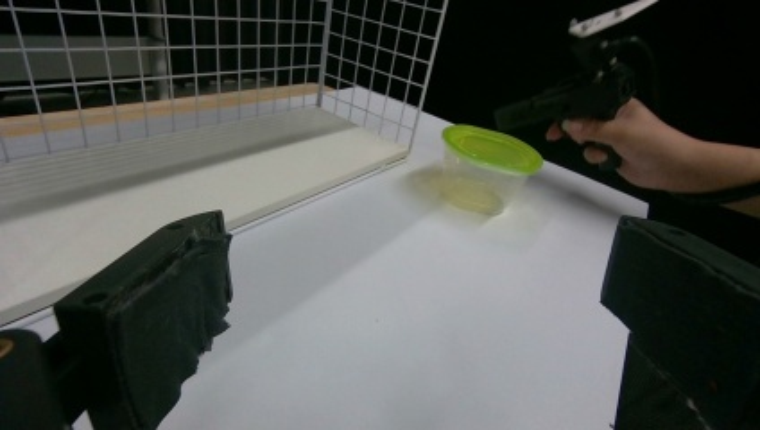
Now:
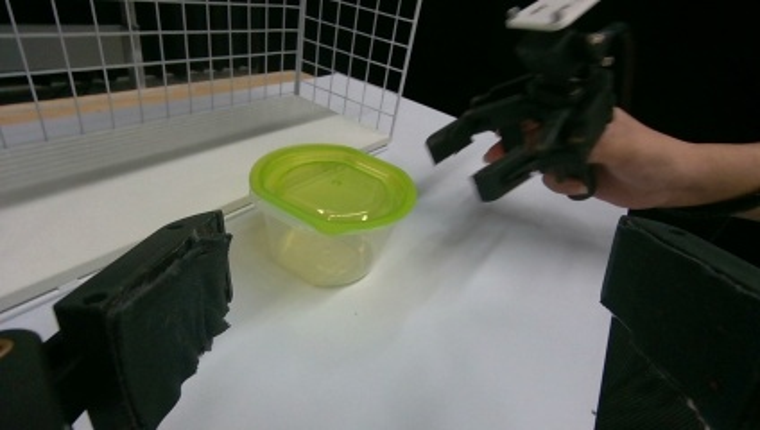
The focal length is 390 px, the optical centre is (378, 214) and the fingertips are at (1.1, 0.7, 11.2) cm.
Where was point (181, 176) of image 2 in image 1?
[210, 184]
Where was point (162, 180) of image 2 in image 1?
[192, 187]
